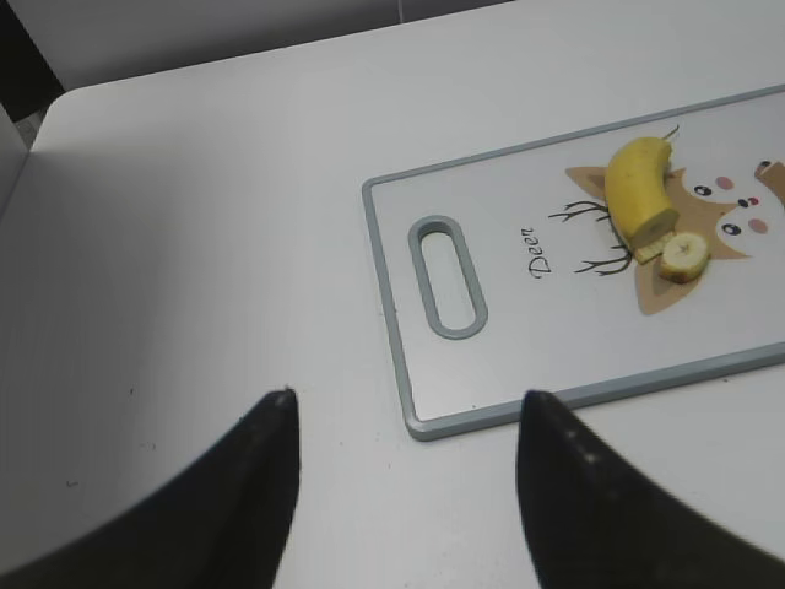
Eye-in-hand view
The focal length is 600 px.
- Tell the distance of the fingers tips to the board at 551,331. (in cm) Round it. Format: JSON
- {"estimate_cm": 26}
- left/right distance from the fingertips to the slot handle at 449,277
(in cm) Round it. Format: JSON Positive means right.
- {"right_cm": 3}
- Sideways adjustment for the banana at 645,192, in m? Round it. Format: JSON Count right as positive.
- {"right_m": 0.16}
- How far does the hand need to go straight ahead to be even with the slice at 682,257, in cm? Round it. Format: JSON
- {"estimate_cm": 26}
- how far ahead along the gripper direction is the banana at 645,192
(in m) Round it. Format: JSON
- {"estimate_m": 0.29}
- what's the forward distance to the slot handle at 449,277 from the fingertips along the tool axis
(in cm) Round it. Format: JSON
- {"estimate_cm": 28}
